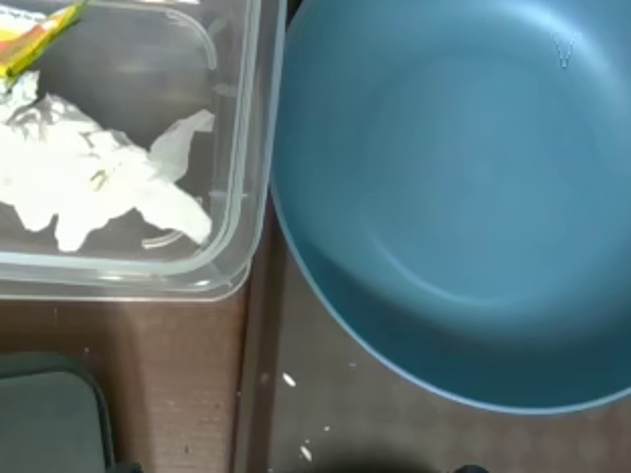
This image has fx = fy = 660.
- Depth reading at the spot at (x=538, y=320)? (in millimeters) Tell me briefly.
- About 294 millimeters.
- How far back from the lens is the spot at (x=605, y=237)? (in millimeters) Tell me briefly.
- Somewhere near 306 millimeters.
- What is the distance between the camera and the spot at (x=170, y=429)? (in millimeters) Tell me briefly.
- Roughly 266 millimeters.
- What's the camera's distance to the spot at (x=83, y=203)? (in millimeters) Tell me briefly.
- 242 millimeters.
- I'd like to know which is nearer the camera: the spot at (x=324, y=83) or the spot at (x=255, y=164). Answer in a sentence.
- The spot at (x=255, y=164) is nearer.
